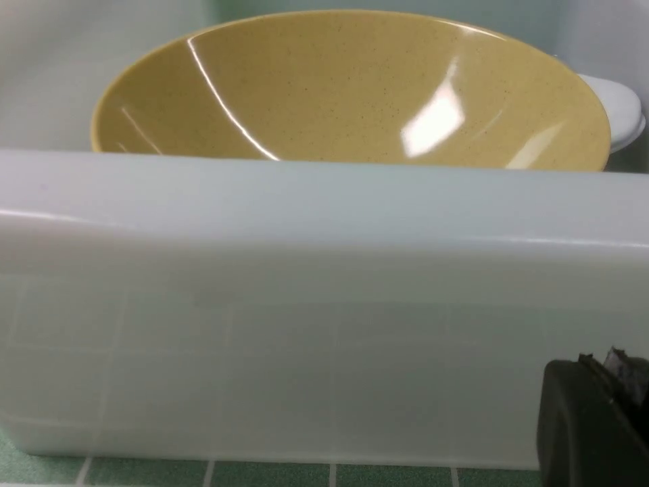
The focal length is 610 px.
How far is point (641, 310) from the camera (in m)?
0.138
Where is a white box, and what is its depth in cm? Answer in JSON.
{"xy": [362, 283], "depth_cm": 13.4}
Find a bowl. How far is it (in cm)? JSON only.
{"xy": [349, 95], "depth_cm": 35.3}
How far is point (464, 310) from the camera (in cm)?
14.9
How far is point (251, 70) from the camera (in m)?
0.338
